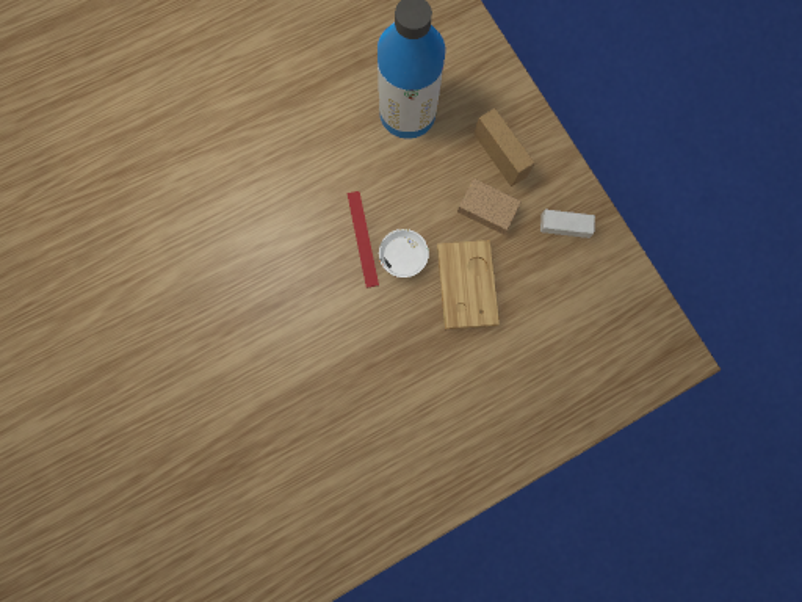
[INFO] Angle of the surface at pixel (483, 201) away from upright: 90°
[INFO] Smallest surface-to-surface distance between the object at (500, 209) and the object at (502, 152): 1.6 centimetres
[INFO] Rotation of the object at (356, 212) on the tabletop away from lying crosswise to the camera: 78°
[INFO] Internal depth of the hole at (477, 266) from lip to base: 0.5 centimetres
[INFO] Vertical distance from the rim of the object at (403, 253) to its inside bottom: 1.0 centimetres
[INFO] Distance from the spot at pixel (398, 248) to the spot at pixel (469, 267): 7.4 centimetres
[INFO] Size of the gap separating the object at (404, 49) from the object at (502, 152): 4.4 centimetres
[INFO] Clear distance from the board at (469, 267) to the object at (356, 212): 6.2 centimetres
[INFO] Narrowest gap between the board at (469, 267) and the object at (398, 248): 1.1 centimetres
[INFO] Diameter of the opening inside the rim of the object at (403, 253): 4.7 centimetres
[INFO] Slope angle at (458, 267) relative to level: 0°
